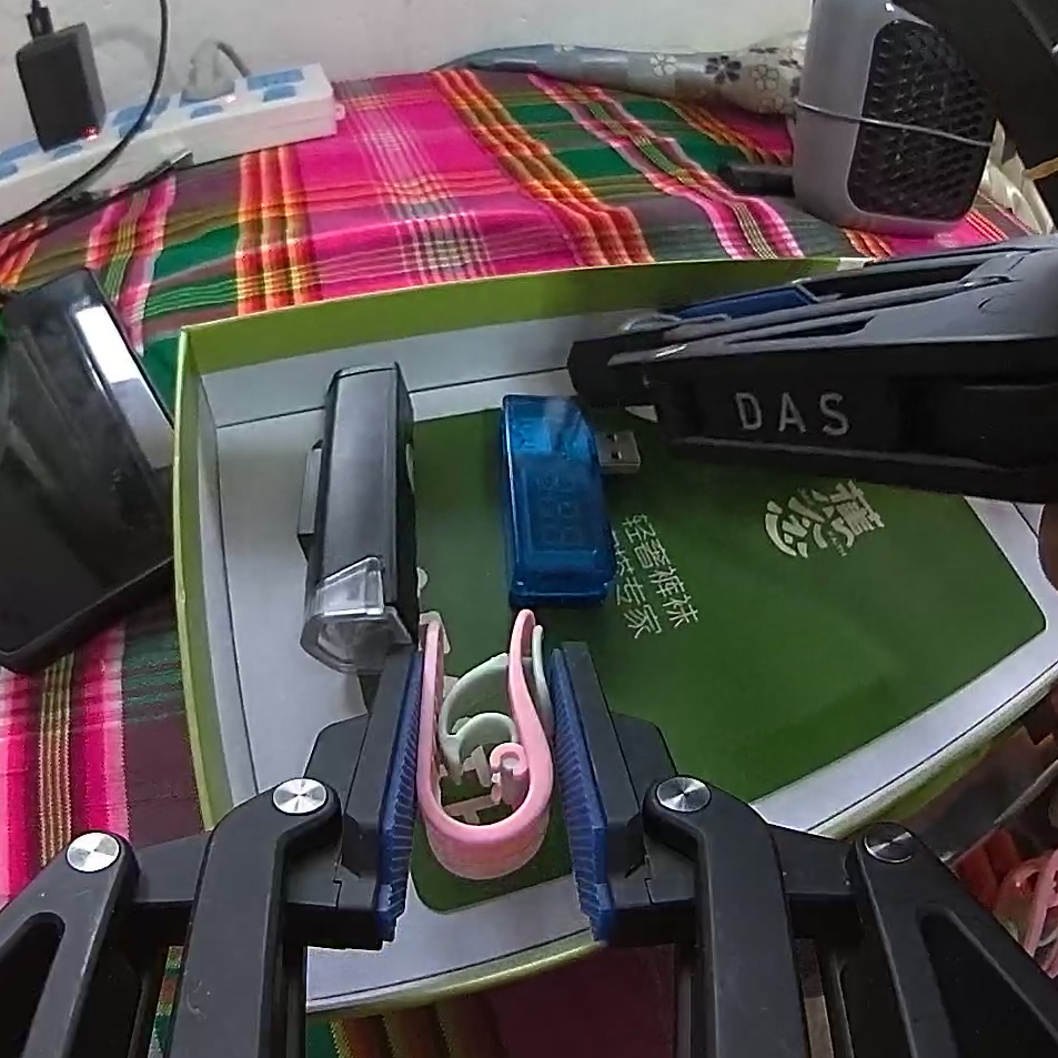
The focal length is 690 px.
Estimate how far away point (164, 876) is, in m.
0.07
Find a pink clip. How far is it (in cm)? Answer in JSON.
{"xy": [489, 783], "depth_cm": 10.8}
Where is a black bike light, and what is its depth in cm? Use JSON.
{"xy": [362, 533], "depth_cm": 12.5}
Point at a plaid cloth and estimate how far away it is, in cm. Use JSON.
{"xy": [437, 175], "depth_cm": 29.8}
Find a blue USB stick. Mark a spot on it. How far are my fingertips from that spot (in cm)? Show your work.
Where the fingertips would meet: pixel (479, 666), depth ≈ 13.1 cm
Blue USB stick: pixel (557, 515), depth ≈ 14.5 cm
Forward = object depth - fingertip depth = 14.5 - 13.1 = 1.4 cm
Right of the fingertips ≈ 1.7 cm
Down from the fingertips ≈ -2.9 cm
Total distance = √(forward² + right² + down²) = √(1.4² + 1.7² + (-2.9)²) = 3.6 cm
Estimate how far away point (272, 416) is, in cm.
17.9
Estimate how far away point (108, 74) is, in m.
0.36
